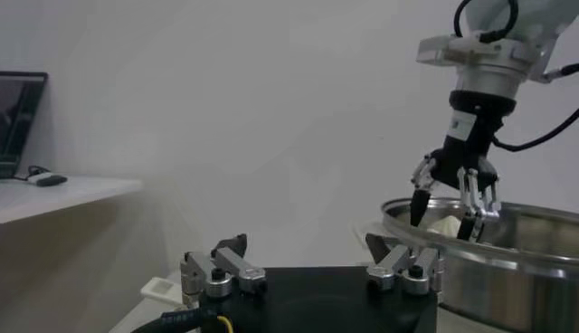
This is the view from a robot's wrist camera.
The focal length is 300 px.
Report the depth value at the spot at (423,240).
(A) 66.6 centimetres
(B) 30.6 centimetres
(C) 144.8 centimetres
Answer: (B)
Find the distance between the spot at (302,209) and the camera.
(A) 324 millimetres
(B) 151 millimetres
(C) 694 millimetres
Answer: (C)
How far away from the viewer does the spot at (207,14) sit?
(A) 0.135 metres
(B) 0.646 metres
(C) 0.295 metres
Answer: (B)
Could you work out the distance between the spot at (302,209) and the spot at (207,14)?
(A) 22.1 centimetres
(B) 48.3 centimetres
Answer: (B)
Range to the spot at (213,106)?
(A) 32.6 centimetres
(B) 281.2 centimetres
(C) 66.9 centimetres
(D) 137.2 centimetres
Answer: (C)
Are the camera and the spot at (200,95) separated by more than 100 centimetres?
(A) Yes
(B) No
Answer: (B)
